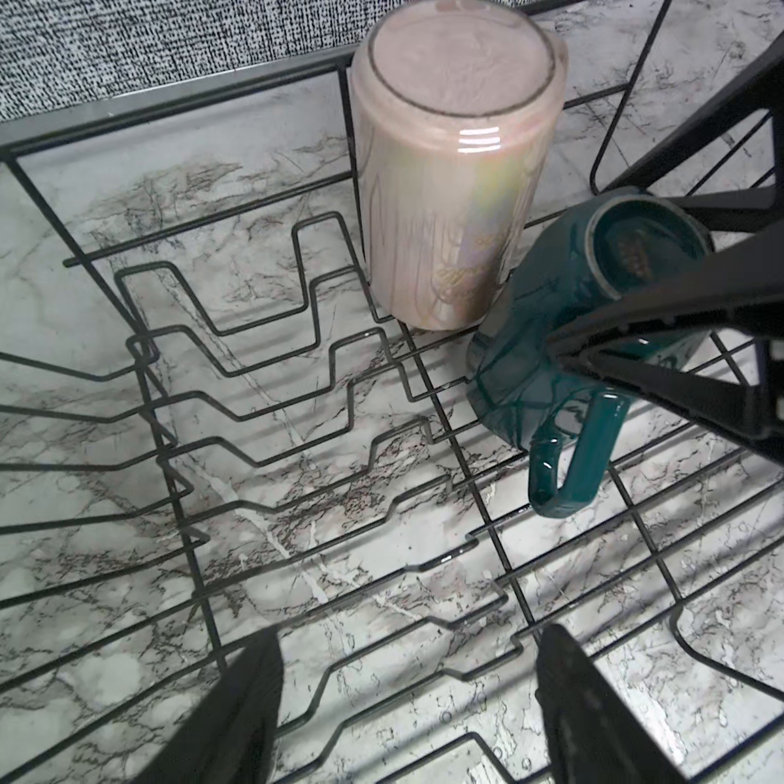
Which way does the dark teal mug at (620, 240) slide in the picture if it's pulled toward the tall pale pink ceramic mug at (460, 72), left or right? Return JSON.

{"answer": "left"}

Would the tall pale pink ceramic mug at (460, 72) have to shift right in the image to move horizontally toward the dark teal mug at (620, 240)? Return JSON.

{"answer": "yes"}

